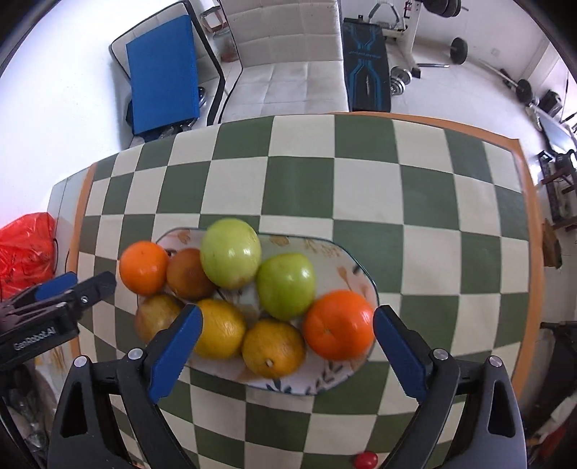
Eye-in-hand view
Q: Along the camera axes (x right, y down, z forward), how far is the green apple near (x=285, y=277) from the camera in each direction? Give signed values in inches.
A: (0.0, 1.0, 6.9)
